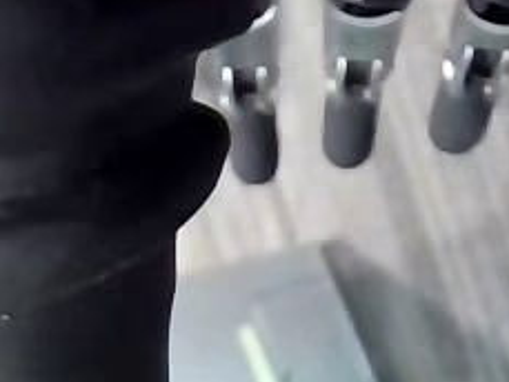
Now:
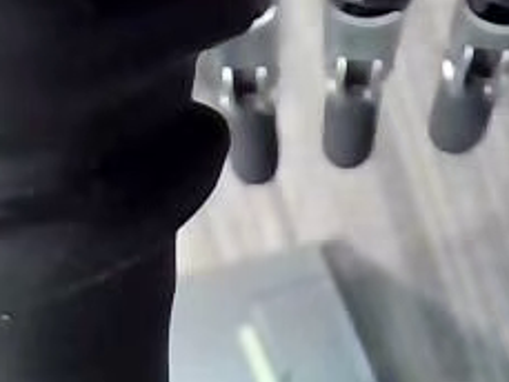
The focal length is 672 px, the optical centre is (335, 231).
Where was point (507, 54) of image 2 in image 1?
on the gripper
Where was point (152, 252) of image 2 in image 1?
on the gripper
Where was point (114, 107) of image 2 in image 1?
on the gripper
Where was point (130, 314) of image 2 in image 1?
on the gripper
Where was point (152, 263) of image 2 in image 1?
on the gripper
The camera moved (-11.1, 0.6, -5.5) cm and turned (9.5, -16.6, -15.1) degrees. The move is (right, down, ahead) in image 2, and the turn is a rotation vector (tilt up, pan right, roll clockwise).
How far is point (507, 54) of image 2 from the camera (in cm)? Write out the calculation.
Same point in image 1: it moves with the camera, so can't triangulate
Depth by eye ≈ 14.0 cm
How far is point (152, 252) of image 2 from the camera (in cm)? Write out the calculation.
Same point in image 1: it moves with the camera, so can't triangulate
Depth by eye ≈ 6.1 cm
